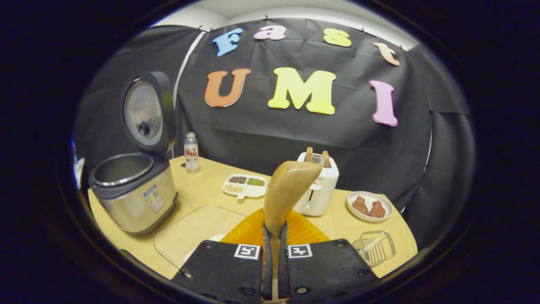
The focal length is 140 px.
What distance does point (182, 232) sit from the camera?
0.733ft

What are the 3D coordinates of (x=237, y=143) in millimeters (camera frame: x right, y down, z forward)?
(-200, -78, 776)

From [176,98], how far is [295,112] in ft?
3.050

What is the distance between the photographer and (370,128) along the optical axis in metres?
0.561

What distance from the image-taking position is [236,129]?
0.758 metres

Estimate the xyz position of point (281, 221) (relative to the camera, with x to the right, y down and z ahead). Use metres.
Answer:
(0.008, 0.060, 0.096)

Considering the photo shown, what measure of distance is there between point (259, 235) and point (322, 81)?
0.792 metres

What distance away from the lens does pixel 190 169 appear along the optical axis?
1.761ft

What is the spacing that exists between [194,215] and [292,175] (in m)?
0.358

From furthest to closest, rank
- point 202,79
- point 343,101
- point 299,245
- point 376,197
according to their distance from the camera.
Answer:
point 202,79
point 343,101
point 376,197
point 299,245

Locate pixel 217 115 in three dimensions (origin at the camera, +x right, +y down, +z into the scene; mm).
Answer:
(-334, -279, 760)

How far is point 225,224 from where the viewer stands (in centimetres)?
29.6

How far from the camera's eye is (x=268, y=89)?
0.675m

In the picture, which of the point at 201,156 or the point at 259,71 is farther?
the point at 201,156

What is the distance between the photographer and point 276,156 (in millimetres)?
742

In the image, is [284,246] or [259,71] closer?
[284,246]

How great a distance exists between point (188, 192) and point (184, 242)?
0.240 meters

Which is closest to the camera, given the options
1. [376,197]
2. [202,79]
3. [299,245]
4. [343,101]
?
[299,245]

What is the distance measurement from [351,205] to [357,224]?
11.2cm

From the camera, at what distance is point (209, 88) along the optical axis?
0.731 meters

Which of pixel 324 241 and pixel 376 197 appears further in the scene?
pixel 376 197

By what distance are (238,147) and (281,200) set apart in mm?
724

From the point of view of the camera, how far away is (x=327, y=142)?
0.648 metres
